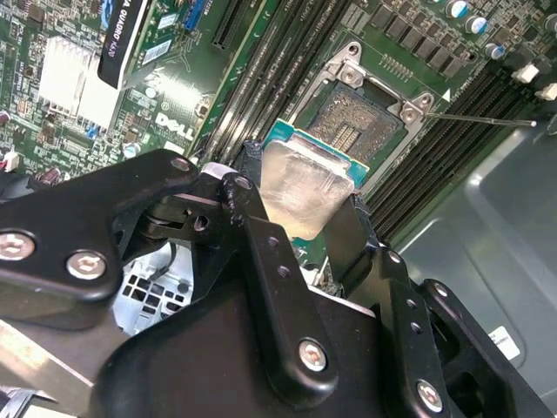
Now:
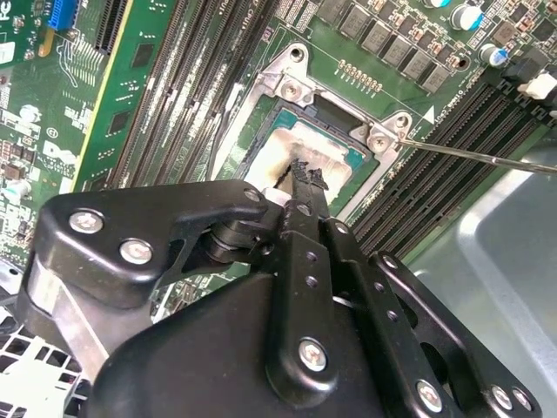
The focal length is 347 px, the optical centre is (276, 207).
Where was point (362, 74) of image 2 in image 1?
[399, 64]
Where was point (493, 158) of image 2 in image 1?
[492, 120]
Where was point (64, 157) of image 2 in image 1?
[170, 125]
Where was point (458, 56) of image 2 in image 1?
[468, 51]
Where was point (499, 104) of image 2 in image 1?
[498, 87]
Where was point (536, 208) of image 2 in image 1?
[524, 164]
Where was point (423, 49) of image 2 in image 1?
[444, 46]
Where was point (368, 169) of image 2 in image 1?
[399, 136]
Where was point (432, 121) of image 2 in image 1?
[449, 100]
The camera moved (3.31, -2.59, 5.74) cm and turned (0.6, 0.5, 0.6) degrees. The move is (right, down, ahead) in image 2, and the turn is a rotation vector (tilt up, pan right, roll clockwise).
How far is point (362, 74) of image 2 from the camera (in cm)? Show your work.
In image 1: (399, 64)
Lens distortion: small
Without the rotation = (399, 64) rotated by (-0.6, -0.5, -0.6) degrees = (394, 67)
Disparity in x = 394 - 362 = 32 px
Pixels from centre = 394 - 276 = 118 px
Depth = (focal length * move right - pixels from centre * move ahead) / disparity = (347 * 3.31 - 118 * 5.74) / 32 = (1148.57 - 677.32) / 32 = 471.25 / 32 = 14.7 cm
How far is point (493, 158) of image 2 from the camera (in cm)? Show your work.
In image 1: (492, 120)
Lens distortion: small
Without the rotation = (492, 120) rotated by (-0.6, -0.5, -0.6) degrees = (486, 122)
Disparity in y = 122 - 158 = -36 px
Pixels from centre = 122 - 207 = -85 px
Depth = (focal length * move down - pixels from centre * move ahead) / disparity = (347 * (-2.59) - (-85) * 5.74) / (-36) = (-898.73 - (-487.9)) / (-36) = -410.83 / (-36) = 11.4 cm
